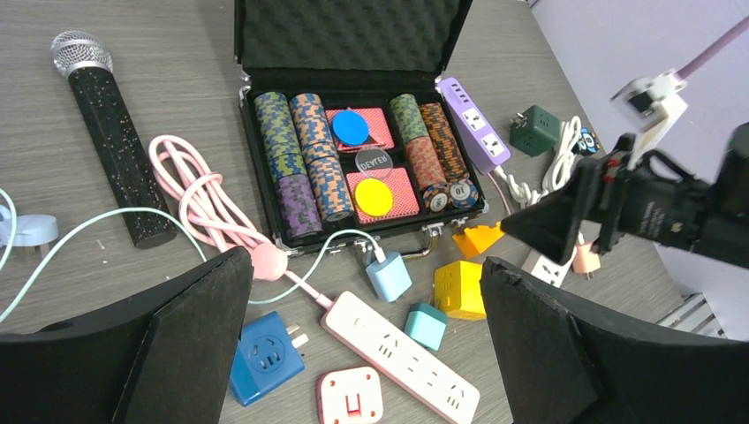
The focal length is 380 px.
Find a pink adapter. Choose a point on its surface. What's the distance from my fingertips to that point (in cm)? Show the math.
Where the fingertips would meet: pixel (366, 260), depth ≈ 14.9 cm
Pink adapter: pixel (350, 390), depth ≈ 39.1 cm
Ahead = object depth − fingertip depth = 39.1 − 14.9 = 24.2 cm
Right of the fingertips ≈ -2.2 cm
Down from the fingertips ≈ 16.4 cm
Distance = √(ahead² + right² + down²) = √(24.2² + (-2.2)² + 16.4²) = 29.3 cm
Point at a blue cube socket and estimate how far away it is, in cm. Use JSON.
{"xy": [268, 362], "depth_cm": 32.9}
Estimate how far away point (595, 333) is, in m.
0.073
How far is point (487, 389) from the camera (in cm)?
47.4
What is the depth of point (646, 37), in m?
0.715
